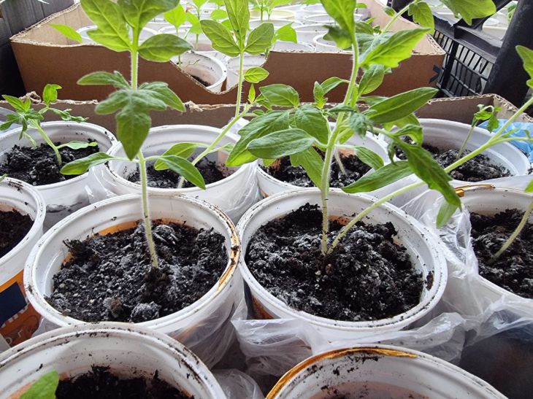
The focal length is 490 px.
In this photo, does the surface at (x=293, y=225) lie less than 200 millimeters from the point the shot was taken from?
No.
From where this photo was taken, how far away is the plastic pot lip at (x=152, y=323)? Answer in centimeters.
20.3 centimeters.
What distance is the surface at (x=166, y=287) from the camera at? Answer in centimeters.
22.5 centimeters.
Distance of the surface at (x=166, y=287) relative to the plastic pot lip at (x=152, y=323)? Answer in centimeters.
2.5 centimeters.
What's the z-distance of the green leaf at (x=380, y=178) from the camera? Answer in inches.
7.7 inches.
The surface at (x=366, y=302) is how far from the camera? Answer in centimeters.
22.0 centimeters.
